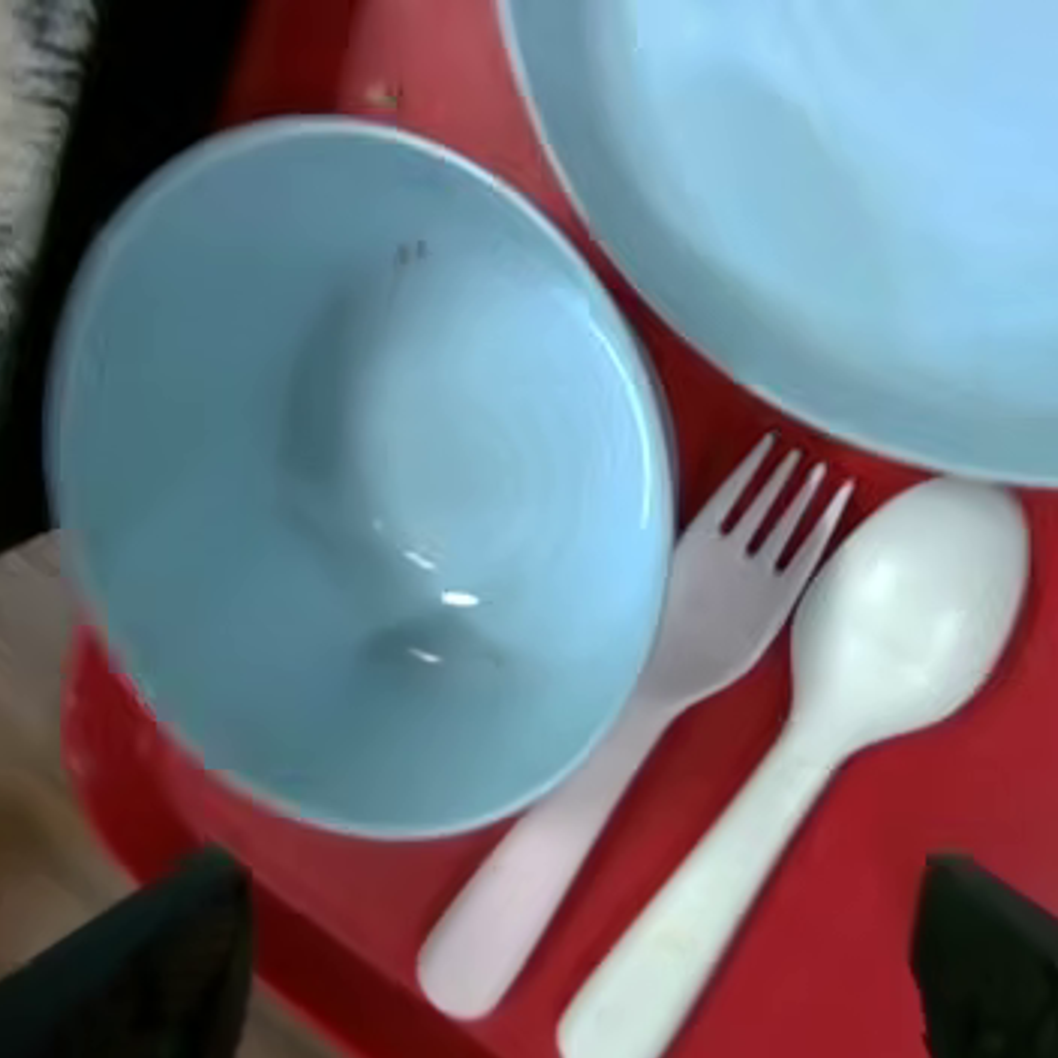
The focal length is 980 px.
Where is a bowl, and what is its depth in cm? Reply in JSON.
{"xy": [350, 467], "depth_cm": 21.3}
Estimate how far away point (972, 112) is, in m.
0.157
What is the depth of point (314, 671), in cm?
21.0
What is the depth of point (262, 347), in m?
0.197
